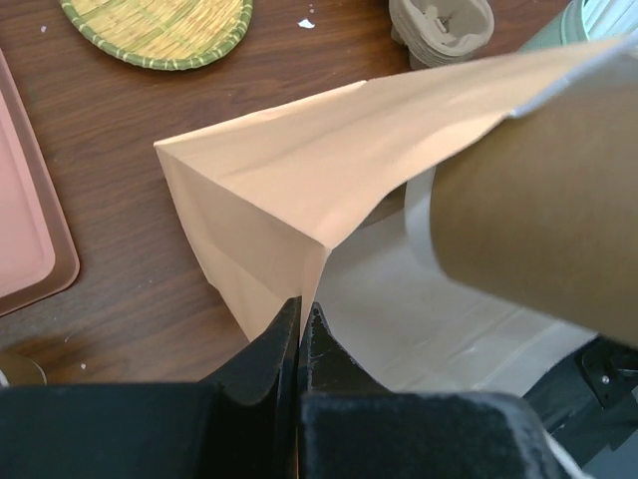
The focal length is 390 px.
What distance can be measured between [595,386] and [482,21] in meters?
0.443

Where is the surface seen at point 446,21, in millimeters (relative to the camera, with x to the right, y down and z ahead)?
(144, -265, 461)

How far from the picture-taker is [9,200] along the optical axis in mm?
312

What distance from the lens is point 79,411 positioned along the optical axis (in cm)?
3.2

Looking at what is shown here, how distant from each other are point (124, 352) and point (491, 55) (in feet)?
1.820

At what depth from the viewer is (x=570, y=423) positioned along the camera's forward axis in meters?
0.440

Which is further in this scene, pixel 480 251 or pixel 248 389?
pixel 480 251

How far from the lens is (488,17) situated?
431 mm

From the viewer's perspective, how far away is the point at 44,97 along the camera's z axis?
34.8cm

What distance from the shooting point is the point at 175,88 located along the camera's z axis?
38.4 cm

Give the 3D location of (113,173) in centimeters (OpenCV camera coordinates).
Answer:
(-19.5, -6.4, 35.4)

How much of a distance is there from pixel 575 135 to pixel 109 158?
1.217ft

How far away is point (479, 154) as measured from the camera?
0.118 metres

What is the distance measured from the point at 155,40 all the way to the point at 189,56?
0.121ft

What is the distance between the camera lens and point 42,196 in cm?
31.0

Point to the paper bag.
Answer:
[289,190]

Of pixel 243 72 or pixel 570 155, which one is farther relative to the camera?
pixel 243 72

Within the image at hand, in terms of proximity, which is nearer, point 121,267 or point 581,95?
point 581,95
